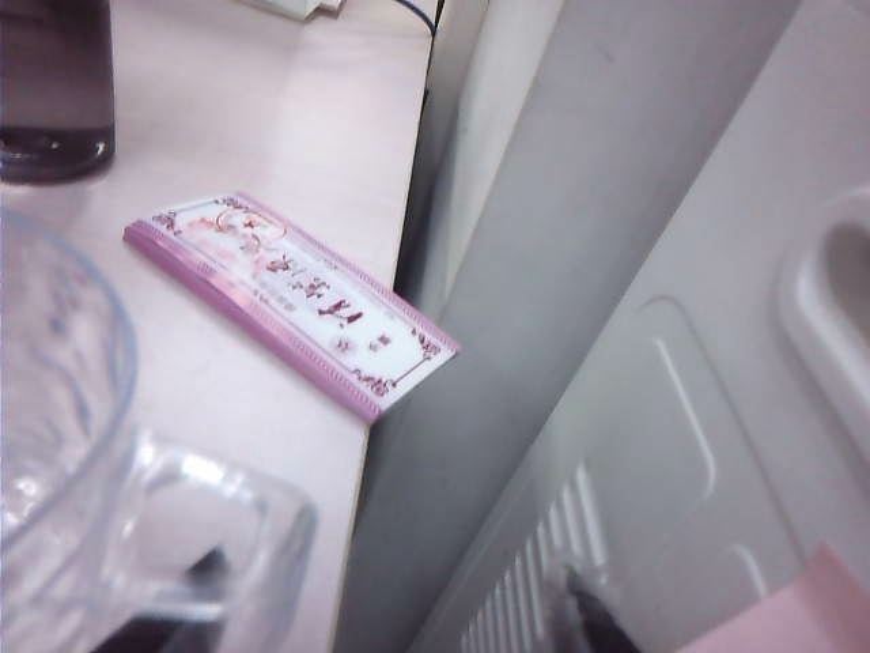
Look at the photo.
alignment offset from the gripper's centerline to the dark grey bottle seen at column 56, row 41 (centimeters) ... 14.3 to the left and 6.1 up
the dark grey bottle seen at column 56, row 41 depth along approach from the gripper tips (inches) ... 7.7
